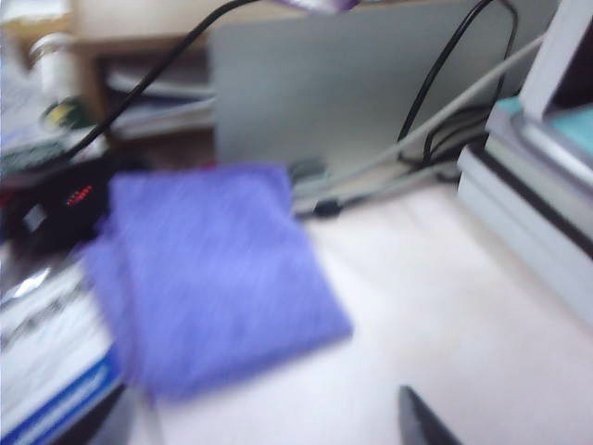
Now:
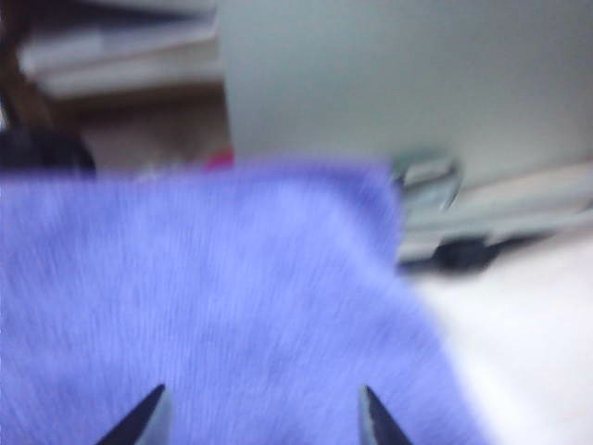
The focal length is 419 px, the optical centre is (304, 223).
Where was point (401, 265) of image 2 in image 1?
[298, 215]
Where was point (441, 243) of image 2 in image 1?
[316, 204]
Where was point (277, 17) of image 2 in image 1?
[236, 109]
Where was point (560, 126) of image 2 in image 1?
[376, 147]
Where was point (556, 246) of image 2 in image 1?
[374, 205]
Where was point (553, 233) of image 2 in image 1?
[373, 199]
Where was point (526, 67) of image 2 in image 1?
[349, 122]
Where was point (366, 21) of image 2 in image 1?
[272, 109]
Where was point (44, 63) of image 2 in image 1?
[121, 123]
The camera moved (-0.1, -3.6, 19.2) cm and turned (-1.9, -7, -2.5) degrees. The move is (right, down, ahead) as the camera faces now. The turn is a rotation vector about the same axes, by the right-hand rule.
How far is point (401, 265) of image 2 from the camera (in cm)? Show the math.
Match in image 1: (298, 215)
Lens distortion: small
Without the rotation = (298, 215) rotated by (1.9, 7, 2.5) degrees = (350, 202)
Shift in y = 202 − 265 = -63 px
Pixels from centre = 202 − 223 = -21 px
Depth = (focal length × move down − pixels from centre × move ahead) ÷ shift = (419 × (-3.6) − (-21) × 19.2) ÷ (-63) = (-1508.4 − (-403.2)) ÷ (-63) = -1105.2 ÷ (-63) = 17.5 cm
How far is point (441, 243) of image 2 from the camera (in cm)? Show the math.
Match in image 1: (316, 204)
Lens distortion: small
Without the rotation = (316, 204) rotated by (1.9, 7, 2.5) degrees = (369, 191)
Shift in x = 369 − 441 = -72 px
Pixels from centre = 369 − 304 = 65 px
Depth = (focal length × move right − pixels from centre × move ahead) ÷ shift = (419 × (-0.1) − 65 × 19.2) ÷ (-72) = (-41.9 − 1248) ÷ (-72) = -1289.9 ÷ (-72) = 17.9 cm
